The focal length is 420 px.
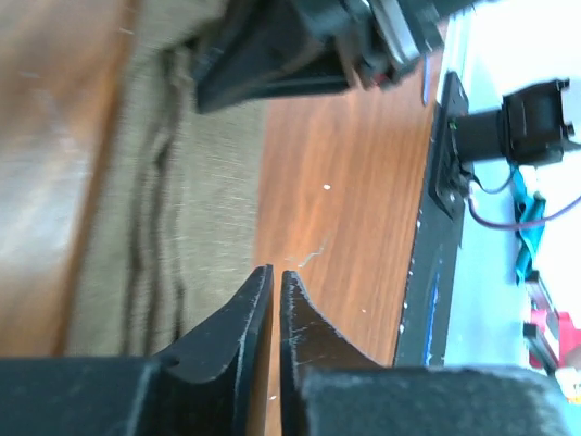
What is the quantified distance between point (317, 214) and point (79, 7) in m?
0.192

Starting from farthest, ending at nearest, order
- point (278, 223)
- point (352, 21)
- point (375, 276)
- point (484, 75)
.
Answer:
1. point (484, 75)
2. point (375, 276)
3. point (278, 223)
4. point (352, 21)

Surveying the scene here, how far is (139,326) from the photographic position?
187mm

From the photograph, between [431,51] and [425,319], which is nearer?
[431,51]

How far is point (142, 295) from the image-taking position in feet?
0.622

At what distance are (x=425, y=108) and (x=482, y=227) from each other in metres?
0.246

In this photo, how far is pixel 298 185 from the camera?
0.966 feet

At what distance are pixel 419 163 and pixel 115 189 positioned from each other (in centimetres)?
36.4

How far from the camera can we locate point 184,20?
206 mm

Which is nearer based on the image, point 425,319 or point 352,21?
point 352,21

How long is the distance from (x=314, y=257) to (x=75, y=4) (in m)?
0.205

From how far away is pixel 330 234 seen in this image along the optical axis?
323mm

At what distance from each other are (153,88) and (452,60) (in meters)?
0.509

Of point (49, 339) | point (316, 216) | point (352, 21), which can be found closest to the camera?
point (352, 21)

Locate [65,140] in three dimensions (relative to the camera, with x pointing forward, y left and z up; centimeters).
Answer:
(17.4, 9.2, 3.2)

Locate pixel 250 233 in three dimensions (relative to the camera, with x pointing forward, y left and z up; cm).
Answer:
(23.5, 2.2, -0.8)

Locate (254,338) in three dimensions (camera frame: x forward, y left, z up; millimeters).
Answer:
(87, 7, -24)

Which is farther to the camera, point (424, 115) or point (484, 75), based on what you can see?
point (484, 75)

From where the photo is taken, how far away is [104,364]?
0.034 metres

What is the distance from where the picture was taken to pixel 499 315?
0.682 m

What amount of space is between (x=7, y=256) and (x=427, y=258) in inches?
15.78

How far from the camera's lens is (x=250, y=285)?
0.122 m

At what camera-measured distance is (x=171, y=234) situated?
0.203m
